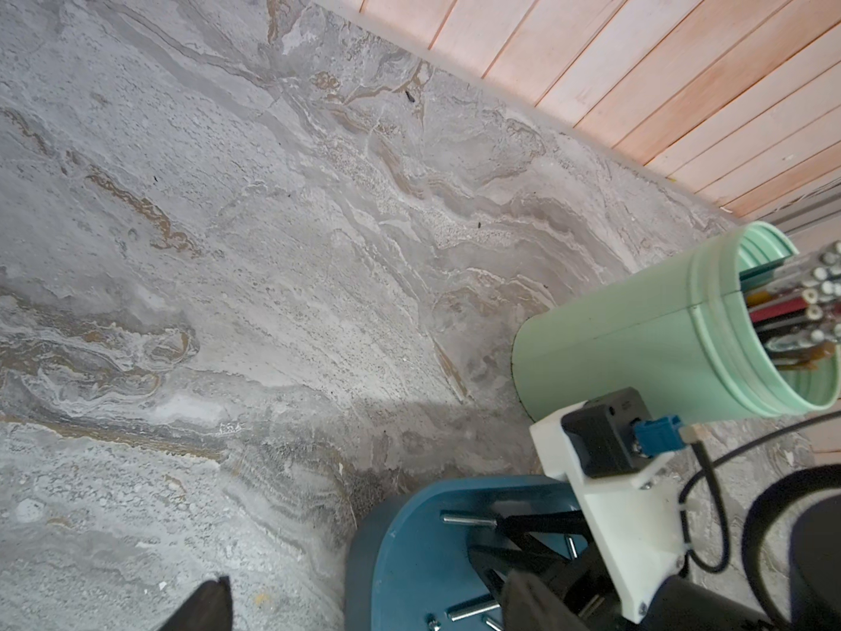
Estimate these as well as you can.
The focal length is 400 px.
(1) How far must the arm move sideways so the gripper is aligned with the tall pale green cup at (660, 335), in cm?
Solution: right by 16.5 cm
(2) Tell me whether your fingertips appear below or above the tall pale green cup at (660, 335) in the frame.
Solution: below
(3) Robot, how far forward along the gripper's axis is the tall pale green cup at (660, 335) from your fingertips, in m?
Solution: roughly 0.145 m
